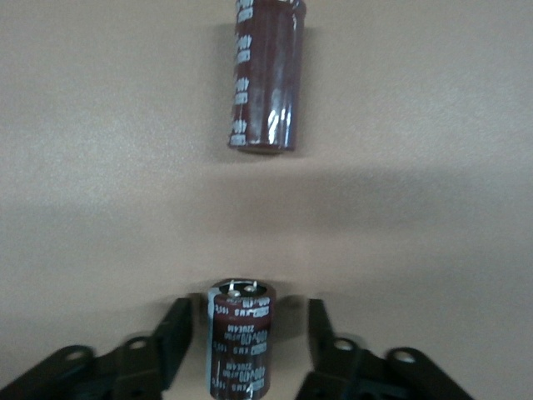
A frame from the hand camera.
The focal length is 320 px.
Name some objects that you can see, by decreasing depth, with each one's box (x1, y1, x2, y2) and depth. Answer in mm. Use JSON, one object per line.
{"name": "brown cylindrical capacitor", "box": [207, 279, 276, 400], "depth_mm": 133}
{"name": "brown cylindrical capacitor", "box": [229, 0, 306, 153], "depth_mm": 125}

